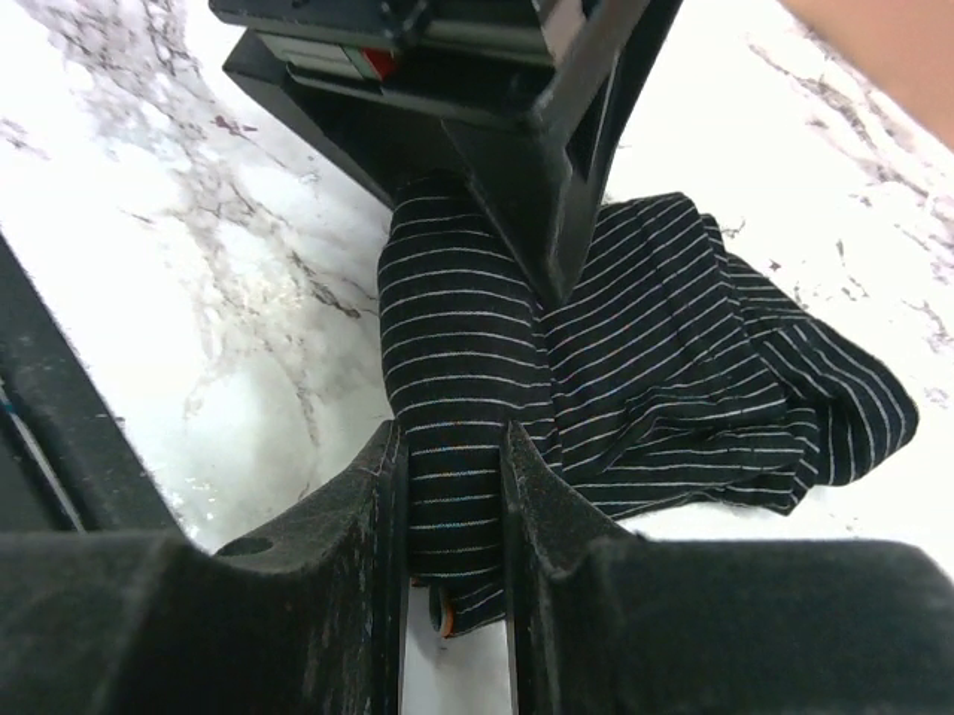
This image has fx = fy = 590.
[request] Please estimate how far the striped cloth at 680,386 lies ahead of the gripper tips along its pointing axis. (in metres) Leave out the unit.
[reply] 0.020
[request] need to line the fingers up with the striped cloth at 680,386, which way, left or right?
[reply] right
